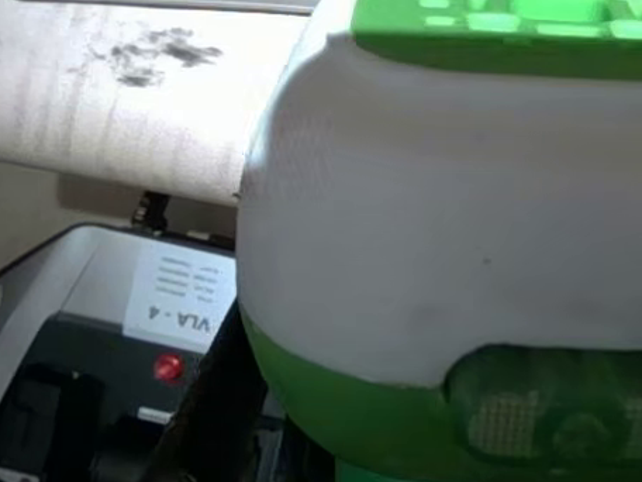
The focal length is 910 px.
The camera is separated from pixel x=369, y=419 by 2.7 inches.
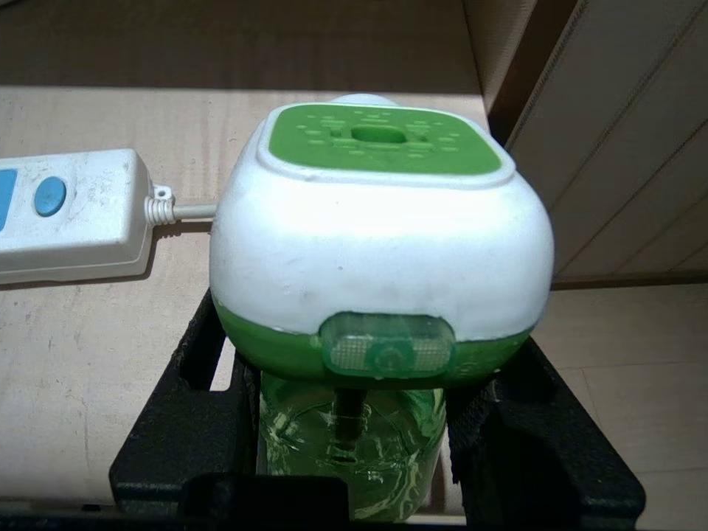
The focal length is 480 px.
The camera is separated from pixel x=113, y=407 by 7.0 inches.
